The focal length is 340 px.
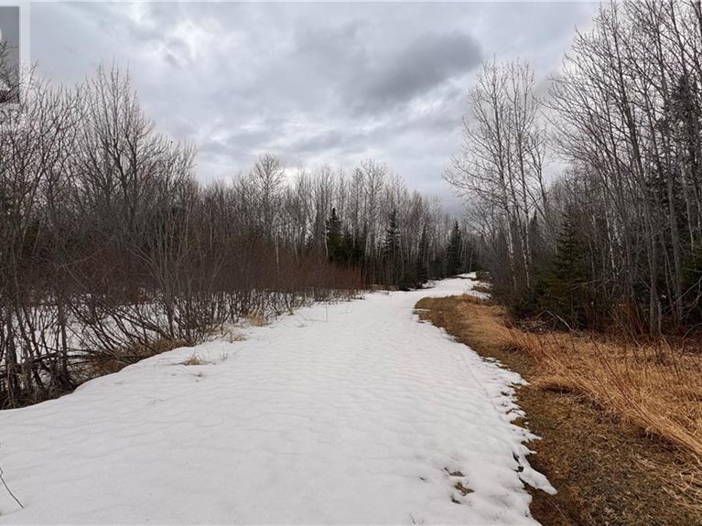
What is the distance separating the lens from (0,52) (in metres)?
5.67

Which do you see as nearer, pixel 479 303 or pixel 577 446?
pixel 577 446

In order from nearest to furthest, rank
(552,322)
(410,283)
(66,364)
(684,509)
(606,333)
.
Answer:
(684,509) < (66,364) < (606,333) < (552,322) < (410,283)

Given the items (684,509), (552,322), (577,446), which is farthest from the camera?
(552,322)

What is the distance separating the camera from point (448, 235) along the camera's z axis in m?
61.1

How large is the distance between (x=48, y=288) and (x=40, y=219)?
0.98 m

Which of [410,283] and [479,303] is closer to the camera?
[479,303]

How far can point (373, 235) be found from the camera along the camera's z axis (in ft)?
137

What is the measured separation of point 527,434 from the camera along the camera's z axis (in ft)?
10.3

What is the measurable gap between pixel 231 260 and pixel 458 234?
51.4 m

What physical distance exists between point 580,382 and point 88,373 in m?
7.16

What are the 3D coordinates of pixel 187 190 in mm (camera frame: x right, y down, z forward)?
(-3745, -1700, 8590)

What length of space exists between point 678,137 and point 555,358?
571cm

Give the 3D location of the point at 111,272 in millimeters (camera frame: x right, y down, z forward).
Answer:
(-4421, 174, 7051)

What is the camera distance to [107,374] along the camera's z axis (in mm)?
5652

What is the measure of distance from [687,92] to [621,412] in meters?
5.96

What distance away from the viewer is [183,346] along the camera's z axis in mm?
7590

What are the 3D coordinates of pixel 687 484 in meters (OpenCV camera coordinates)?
(2.29, 1.50, 2.07)

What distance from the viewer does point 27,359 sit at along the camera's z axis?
4.90m

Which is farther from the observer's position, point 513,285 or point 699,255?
point 513,285

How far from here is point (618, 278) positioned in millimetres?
8248

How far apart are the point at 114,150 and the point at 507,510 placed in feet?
62.6

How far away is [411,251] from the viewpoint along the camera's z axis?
146 feet
